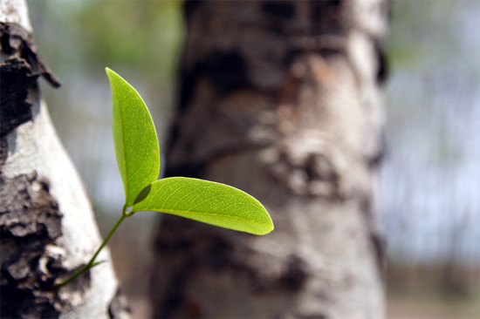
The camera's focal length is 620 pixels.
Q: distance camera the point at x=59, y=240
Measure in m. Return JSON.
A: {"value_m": 0.16}
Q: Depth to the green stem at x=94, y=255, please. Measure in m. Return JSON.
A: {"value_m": 0.14}
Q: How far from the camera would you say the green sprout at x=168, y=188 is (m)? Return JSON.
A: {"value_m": 0.14}
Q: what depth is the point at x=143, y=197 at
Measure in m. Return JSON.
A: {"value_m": 0.14}
